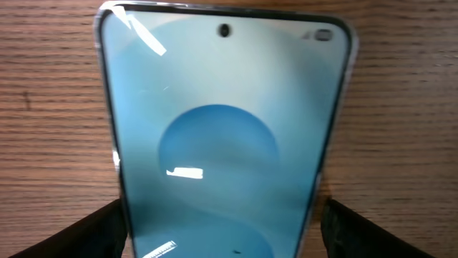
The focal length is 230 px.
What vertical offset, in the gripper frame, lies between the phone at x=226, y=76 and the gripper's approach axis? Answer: 2.2 inches up.
